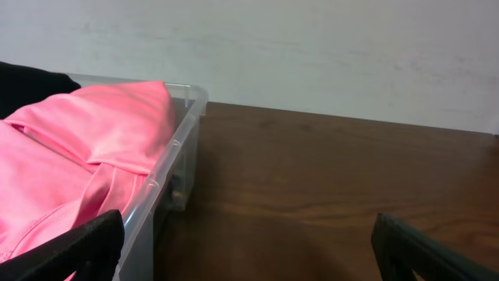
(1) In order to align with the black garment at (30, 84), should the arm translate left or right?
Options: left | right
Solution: left
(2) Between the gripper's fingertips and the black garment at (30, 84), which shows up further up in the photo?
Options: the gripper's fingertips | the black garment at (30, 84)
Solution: the black garment at (30, 84)
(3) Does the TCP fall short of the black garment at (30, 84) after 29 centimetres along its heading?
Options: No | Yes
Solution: No
